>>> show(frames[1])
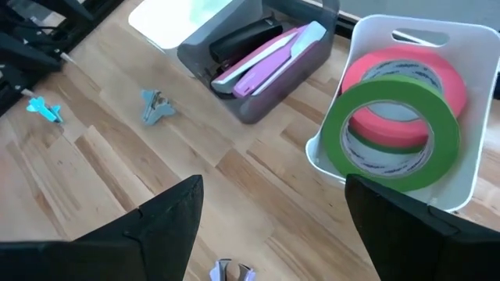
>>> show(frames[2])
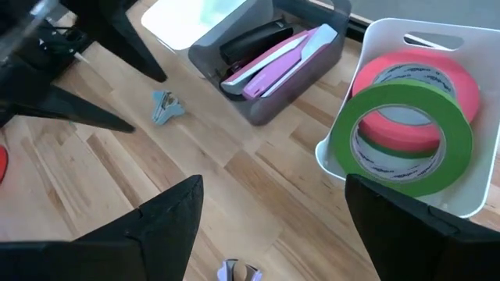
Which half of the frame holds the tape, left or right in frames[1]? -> Right
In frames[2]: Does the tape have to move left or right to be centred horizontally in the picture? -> Left
